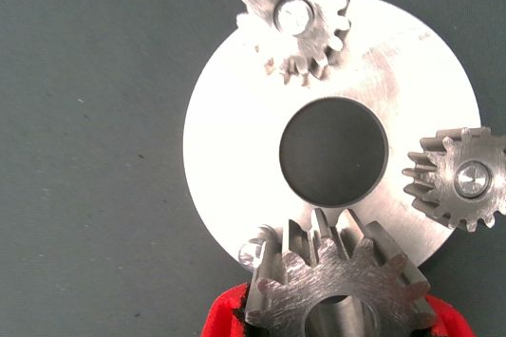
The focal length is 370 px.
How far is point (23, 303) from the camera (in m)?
0.18
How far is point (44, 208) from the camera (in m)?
0.17
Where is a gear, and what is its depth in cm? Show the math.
Position in the image: (465, 175)
Edge pixels: (459, 129), (469, 230)
Apparent size = √((469 - 459)² + (230 - 129)²) = 101 px
Physical size ≈ 4.0 cm
Distance from the camera = focal length · physical size / apparent size = 370 · 4.0 / 101 = 14.7 cm
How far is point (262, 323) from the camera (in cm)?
7.8
